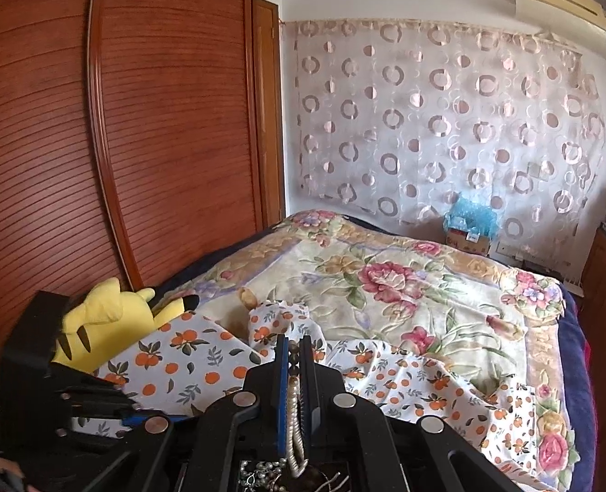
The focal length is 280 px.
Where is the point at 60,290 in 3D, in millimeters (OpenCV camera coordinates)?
(-763, 117, 634)

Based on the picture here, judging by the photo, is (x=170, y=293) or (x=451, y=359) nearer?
(x=451, y=359)

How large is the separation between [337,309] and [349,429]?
2.704 feet

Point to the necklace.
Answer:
(295,428)

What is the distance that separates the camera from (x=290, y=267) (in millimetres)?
1067

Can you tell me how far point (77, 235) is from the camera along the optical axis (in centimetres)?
66.3

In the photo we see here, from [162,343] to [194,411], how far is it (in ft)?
0.478

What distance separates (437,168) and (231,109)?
1332mm

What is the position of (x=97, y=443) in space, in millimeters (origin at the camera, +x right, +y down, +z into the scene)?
(-135, 125, 111)

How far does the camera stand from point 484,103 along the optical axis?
1.311 meters

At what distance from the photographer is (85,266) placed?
27.79 inches

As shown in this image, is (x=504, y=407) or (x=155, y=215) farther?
(x=155, y=215)

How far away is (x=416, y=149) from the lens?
5.553ft

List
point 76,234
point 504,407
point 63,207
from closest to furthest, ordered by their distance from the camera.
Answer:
point 504,407 → point 63,207 → point 76,234

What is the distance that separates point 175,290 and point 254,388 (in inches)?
34.70

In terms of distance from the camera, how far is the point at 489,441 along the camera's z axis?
373 mm

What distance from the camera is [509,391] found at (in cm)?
47.2

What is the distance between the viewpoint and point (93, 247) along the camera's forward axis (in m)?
0.721
